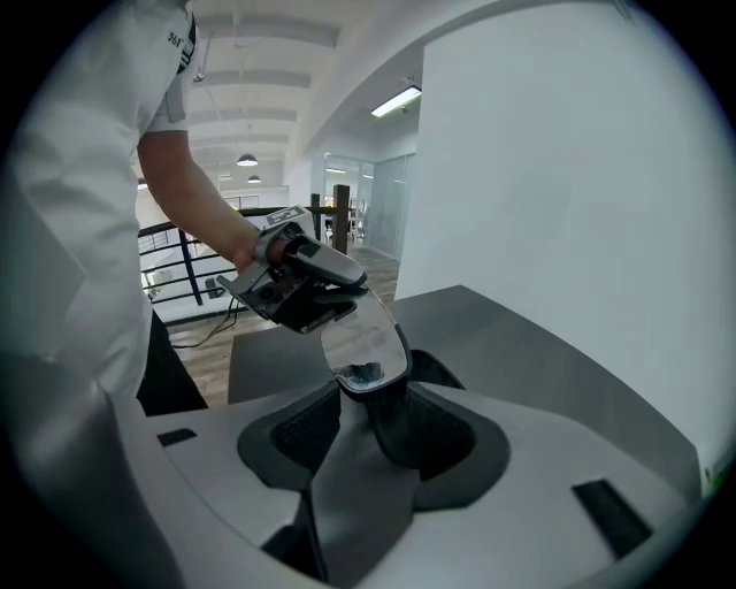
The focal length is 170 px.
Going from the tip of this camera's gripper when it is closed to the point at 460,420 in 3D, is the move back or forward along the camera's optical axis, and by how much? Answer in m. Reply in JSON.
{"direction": "back", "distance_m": 0.048}

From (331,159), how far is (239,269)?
4005 millimetres

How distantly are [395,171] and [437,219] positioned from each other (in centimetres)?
304.1

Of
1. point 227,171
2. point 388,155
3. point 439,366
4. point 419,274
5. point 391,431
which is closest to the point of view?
point 391,431

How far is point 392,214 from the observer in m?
3.260

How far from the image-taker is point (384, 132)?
270.5 cm

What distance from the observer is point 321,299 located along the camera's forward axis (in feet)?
0.639

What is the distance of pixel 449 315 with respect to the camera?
416 mm

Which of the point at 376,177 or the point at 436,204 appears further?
the point at 376,177

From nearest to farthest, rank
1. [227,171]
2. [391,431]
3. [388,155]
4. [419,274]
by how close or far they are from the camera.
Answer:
[391,431]
[419,274]
[388,155]
[227,171]

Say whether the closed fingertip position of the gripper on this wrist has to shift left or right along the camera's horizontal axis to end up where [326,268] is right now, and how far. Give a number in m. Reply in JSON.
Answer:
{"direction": "left", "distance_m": 0.040}

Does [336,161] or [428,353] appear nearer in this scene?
[428,353]

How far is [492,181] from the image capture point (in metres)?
0.440

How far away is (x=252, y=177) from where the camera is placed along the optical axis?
13.093 ft

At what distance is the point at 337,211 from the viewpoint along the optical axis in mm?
1559

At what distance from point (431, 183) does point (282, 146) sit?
5.470 metres

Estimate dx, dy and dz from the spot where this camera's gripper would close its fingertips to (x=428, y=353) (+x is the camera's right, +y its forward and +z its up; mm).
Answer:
(89, 129, -33)

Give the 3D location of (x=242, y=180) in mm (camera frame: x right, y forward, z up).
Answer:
(-4018, 4093, 3561)

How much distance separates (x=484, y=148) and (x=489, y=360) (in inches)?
25.74

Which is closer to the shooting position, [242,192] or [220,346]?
[220,346]

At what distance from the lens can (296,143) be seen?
2.705m

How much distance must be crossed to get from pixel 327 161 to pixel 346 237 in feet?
8.049

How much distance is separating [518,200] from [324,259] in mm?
594

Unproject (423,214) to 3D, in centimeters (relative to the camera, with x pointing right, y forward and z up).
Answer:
(23.2, 71.1, 35.2)

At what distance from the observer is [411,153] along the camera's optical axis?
2.423 meters

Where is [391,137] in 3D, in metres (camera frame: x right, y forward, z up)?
(0.387, 2.622, 2.973)

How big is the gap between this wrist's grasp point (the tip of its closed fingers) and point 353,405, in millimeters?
125
